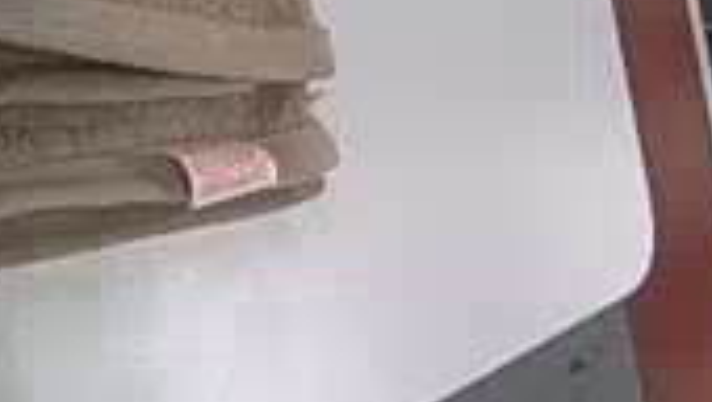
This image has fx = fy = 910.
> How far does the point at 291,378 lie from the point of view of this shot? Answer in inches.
~11.8 inches
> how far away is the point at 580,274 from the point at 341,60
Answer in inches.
~6.5 inches
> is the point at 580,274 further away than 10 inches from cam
yes
